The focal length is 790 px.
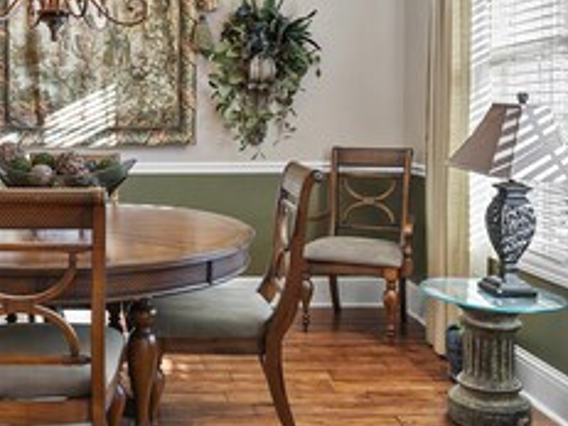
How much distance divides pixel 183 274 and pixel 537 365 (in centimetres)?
185

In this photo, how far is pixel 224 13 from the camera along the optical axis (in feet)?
15.5

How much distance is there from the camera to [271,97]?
4745 mm

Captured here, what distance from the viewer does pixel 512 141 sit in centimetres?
295

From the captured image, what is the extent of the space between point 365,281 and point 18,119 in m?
2.31

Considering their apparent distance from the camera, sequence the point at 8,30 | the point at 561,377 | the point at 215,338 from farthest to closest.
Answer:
the point at 8,30, the point at 561,377, the point at 215,338

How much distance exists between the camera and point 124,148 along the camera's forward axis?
15.4 feet

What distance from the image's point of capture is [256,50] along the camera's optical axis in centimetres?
463

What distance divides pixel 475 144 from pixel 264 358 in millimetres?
1082

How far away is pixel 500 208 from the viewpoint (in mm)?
3068

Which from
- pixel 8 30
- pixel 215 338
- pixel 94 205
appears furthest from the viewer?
pixel 8 30

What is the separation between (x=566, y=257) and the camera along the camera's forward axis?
3335mm

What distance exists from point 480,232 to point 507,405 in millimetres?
1015

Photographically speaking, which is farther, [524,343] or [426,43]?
[426,43]

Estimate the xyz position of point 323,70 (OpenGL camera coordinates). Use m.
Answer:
(0.22, 0.87, -4.87)

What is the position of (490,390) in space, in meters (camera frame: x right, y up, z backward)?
(0.72, -0.63, -3.19)

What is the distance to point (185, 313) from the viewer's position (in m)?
2.77

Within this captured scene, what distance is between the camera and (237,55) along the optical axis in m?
4.66

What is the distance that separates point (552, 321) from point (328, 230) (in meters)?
1.67

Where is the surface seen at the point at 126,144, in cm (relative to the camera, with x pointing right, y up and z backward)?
(-95, 41, -468)

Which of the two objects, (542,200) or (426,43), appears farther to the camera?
(426,43)

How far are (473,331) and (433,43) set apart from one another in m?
1.68
